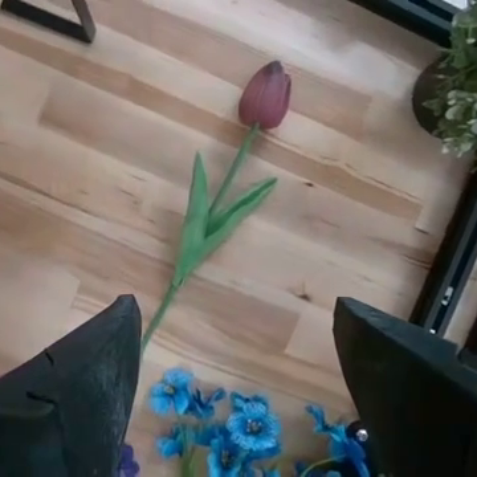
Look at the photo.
How far forward is the dark maroon tulip at 265,100, measured from the fingertips along where the gripper points?

around 0.227 m

Does the robot need to move its hand up or down, as its camera sees things, to point at the dark maroon tulip at 265,100?

up

Relative to my gripper, is the dark maroon tulip at 265,100 on the left or the right?

right

